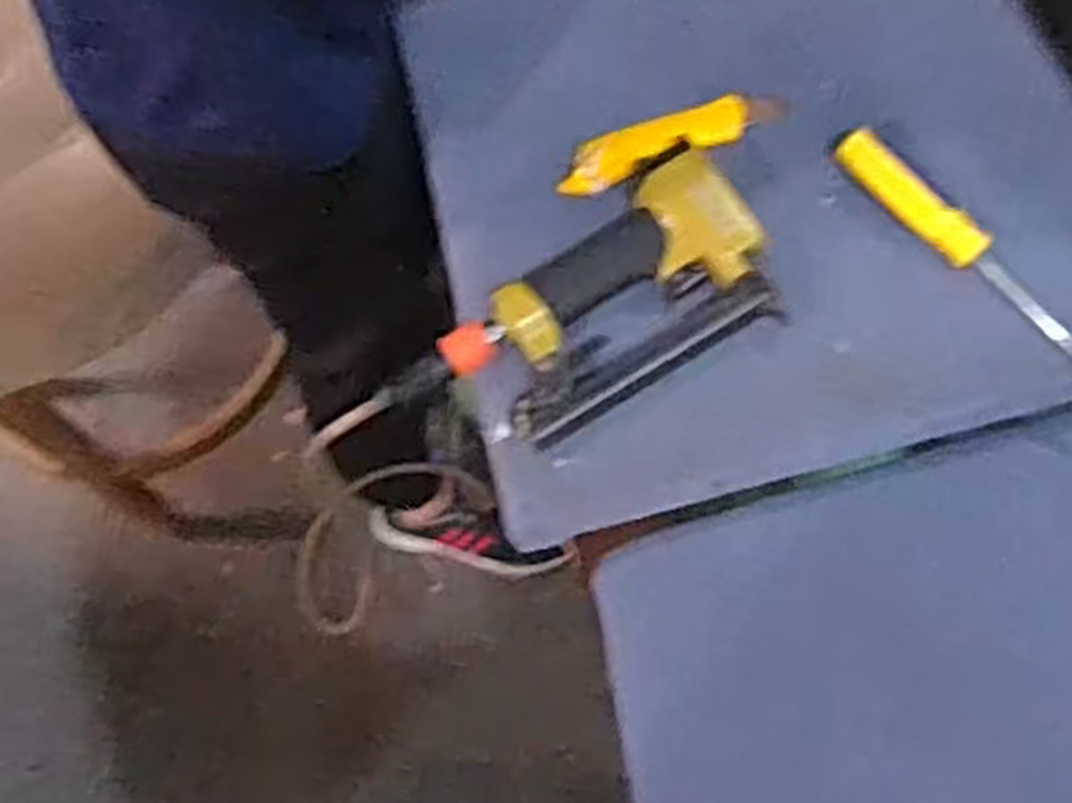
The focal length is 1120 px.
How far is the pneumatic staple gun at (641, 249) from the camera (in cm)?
71.5
